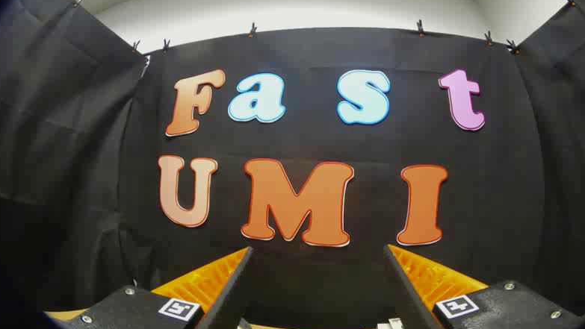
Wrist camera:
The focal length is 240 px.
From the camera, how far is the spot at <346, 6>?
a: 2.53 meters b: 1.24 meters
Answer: b
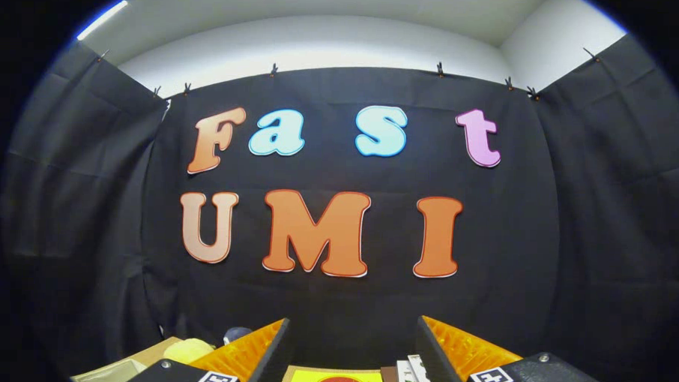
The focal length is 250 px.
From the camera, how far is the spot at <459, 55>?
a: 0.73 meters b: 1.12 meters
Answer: b
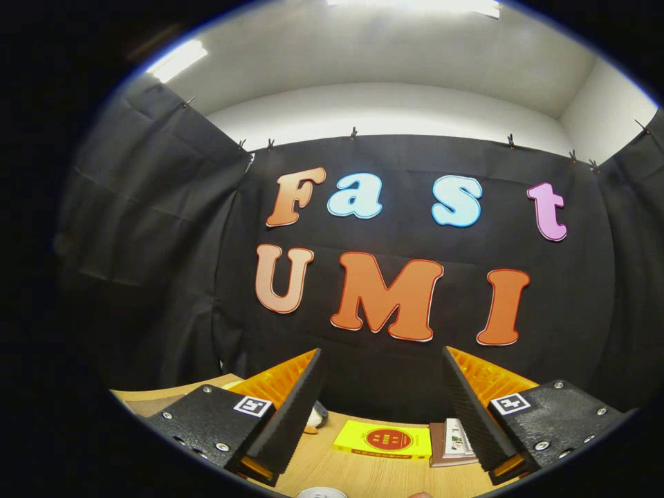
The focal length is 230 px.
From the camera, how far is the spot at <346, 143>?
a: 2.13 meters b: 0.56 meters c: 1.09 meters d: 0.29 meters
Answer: c
